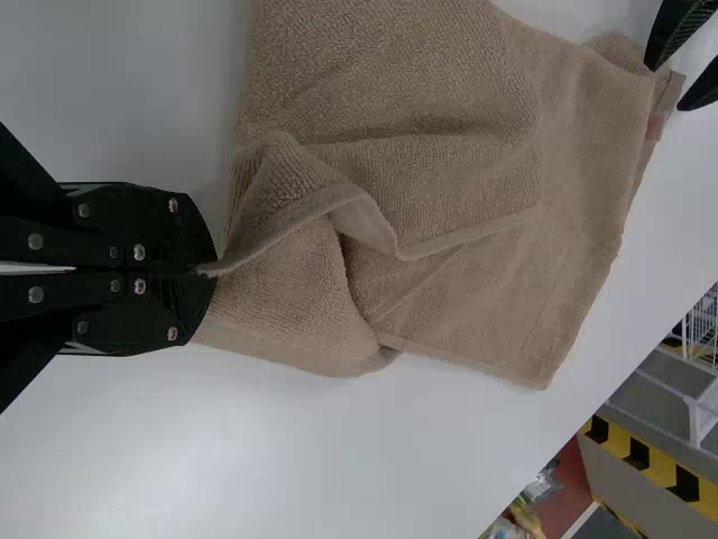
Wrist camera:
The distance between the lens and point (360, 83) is 26.2 cm.
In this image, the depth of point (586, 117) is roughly 37.5 cm.
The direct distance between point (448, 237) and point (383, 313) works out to 6.8 cm.
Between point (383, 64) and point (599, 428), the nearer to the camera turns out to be point (383, 64).
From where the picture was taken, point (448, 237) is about 30.0 cm away.
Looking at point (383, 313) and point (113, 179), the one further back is point (383, 313).
